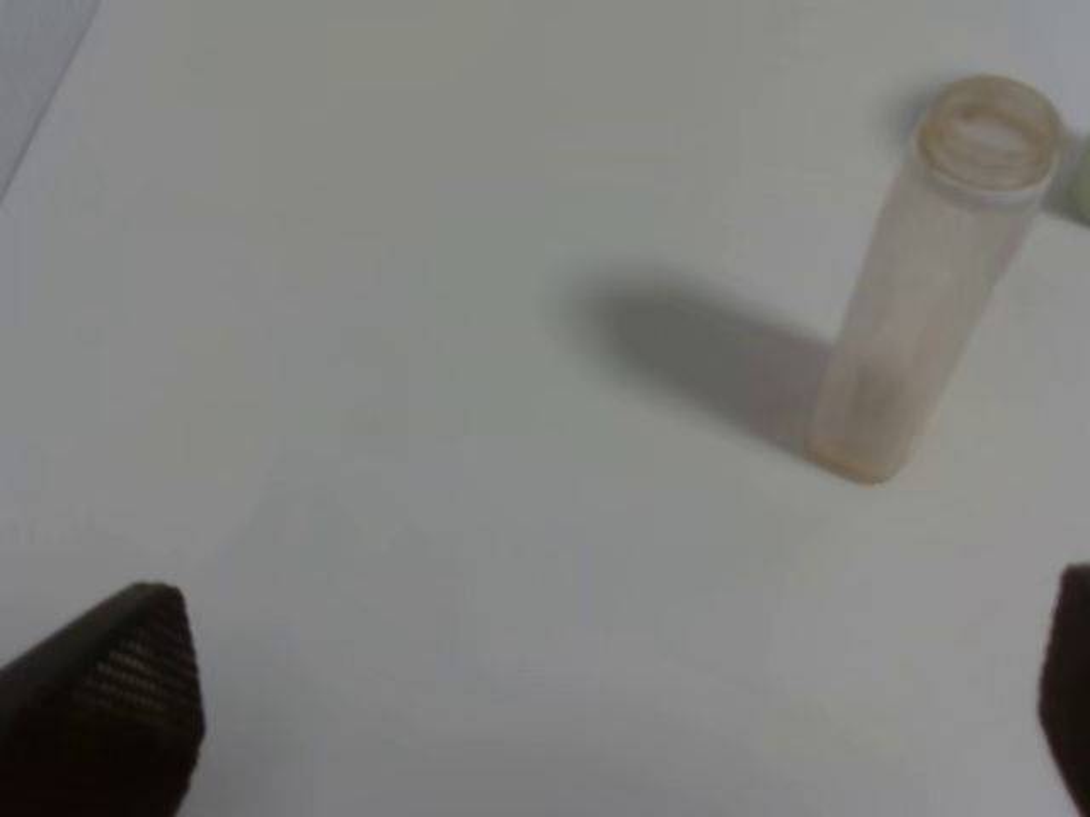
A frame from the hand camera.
> For a 0.7 inches opening, is the bottle located at 912,307 narrow enough? Yes or no?
no
> camera to the bottle located at 912,307 distance pls
A rough figure will do.
about 12 inches
